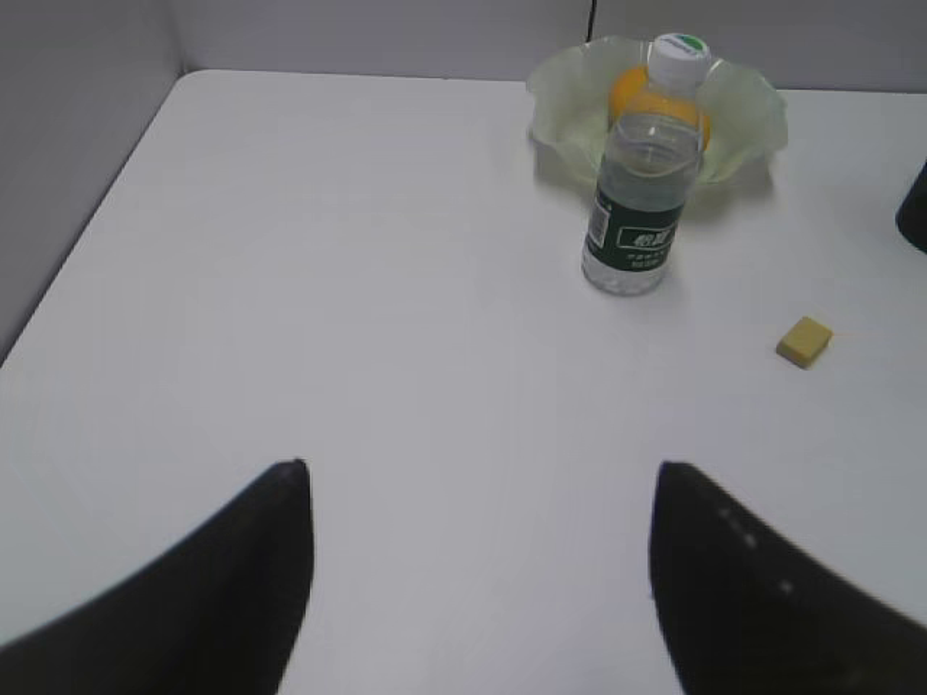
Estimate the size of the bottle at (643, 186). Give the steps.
Actual size ≈ 17.1 cm
Opposite edges: (613, 293), (687, 36)
Size in pixels = sqrt((687 - 613)^2 + (293 - 36)^2) = 267 px
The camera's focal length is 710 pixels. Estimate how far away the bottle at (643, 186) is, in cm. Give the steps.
Distance = focal length * actual size / size in pixels = 710 * 17.1 / 267 = 45.5 cm
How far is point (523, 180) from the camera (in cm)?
59.4
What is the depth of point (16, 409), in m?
0.426
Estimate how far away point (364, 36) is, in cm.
67.7
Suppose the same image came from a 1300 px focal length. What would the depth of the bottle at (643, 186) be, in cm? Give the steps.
Distance = focal length * actual size / size in pixels = 1300 * 17.1 / 267 = 83.3 cm
